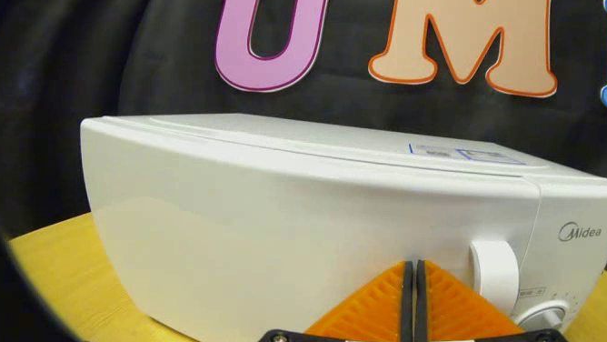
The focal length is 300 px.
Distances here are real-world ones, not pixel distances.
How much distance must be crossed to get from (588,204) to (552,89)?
1.295 ft

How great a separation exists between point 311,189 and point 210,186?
60mm

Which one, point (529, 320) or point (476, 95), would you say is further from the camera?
point (476, 95)

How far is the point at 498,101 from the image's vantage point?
1.220ft

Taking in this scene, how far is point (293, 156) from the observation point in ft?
0.484

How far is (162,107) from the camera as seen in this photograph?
65.3 centimetres

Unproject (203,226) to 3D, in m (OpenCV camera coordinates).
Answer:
(-0.064, 0.039, 0.169)

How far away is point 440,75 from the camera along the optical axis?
0.395 m

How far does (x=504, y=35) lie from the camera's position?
33.5cm

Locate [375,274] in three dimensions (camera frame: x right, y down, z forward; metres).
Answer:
(0.034, 0.063, 0.143)

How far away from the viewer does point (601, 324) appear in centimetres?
17.4

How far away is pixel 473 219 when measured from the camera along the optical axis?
4.68 inches

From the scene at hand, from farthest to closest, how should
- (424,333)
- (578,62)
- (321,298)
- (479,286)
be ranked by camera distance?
(578,62) > (321,298) > (479,286) > (424,333)

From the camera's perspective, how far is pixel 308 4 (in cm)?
45.5

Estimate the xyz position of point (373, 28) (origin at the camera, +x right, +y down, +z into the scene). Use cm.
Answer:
(10.2, -26.7, 41.9)

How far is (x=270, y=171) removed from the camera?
5.68 inches

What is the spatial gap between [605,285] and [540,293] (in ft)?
1.231

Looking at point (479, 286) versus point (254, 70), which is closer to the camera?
point (479, 286)

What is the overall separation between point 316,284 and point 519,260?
0.112 m

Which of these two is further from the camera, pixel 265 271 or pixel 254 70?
pixel 254 70

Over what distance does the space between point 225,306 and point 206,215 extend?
3.32 inches

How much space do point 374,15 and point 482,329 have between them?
49.8 cm

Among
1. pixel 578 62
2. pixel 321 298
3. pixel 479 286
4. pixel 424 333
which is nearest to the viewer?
pixel 424 333
